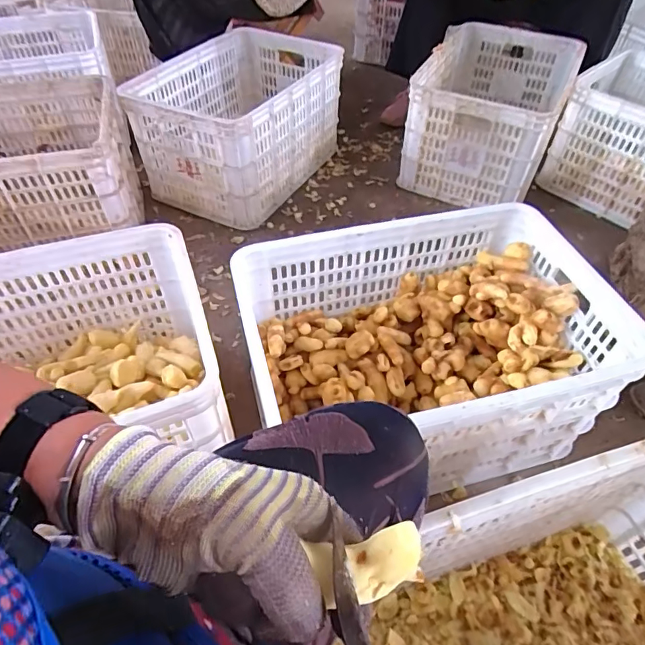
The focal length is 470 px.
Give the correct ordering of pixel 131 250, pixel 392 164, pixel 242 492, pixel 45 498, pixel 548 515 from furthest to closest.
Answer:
pixel 392 164, pixel 131 250, pixel 548 515, pixel 45 498, pixel 242 492

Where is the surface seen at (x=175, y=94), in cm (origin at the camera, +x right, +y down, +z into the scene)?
(-38.2, -59.1, 122.1)

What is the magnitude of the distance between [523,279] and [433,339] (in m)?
0.178

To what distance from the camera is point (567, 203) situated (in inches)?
51.73

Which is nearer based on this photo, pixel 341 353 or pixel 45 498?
pixel 45 498

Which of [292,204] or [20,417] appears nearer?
[20,417]

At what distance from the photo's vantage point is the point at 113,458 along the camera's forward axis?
8.83 inches

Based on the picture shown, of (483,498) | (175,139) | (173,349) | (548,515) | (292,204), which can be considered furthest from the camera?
(292,204)

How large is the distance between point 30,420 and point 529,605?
671mm

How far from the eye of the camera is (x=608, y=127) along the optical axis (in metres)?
1.155

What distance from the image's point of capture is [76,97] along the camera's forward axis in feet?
3.807

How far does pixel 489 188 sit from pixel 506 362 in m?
0.635

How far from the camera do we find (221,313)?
100.9 centimetres

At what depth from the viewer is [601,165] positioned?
1210 millimetres

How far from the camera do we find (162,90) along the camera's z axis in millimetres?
1184

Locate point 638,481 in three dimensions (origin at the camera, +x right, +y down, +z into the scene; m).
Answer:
(0.396, 0.200, 0.591)

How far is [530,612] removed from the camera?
62.9 centimetres

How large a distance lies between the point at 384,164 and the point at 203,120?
62.7cm

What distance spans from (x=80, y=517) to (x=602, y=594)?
706 mm

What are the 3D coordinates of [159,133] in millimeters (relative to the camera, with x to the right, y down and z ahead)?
(-391, -455, 1130)

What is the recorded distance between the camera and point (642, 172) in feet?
3.735

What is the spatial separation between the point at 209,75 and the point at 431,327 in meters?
0.974
